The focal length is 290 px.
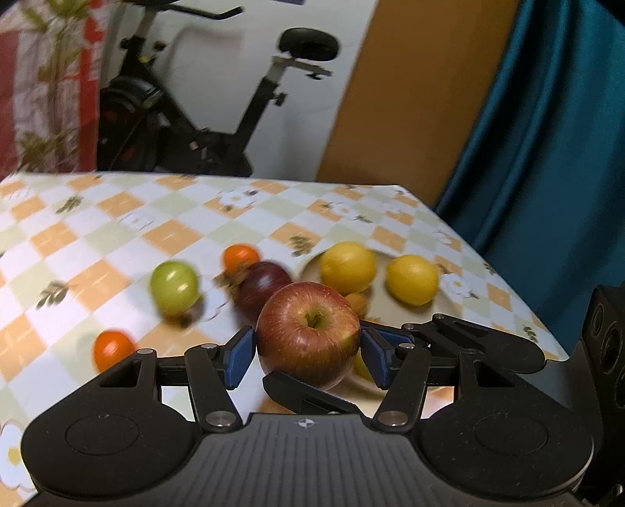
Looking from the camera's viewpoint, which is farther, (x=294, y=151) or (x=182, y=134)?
(x=294, y=151)

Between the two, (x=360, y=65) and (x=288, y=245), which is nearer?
(x=288, y=245)

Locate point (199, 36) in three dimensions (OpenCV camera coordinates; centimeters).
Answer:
(-47.7, -99.8, 93.1)

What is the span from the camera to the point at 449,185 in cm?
66.8

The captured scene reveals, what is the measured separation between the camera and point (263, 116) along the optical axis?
3.792ft

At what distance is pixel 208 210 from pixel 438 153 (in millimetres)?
551

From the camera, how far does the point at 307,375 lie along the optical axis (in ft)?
0.430

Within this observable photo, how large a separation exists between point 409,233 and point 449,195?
29.0cm

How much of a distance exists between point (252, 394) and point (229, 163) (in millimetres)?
975

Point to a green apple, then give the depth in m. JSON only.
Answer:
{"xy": [174, 286], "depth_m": 0.219}

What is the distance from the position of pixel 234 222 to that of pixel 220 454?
351 millimetres

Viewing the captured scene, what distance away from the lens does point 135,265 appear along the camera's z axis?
0.877ft

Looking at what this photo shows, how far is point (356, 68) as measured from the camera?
530 millimetres

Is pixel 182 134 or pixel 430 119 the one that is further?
pixel 182 134

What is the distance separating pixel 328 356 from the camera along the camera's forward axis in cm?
13.3

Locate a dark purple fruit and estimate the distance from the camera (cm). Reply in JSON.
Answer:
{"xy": [261, 289], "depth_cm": 22.7}

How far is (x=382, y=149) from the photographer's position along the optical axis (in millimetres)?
642

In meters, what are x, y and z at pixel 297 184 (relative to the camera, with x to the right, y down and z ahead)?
(-0.019, -0.147, 0.529)

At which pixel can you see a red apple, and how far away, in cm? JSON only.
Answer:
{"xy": [309, 331], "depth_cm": 13.7}

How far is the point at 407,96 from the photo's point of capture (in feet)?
1.811
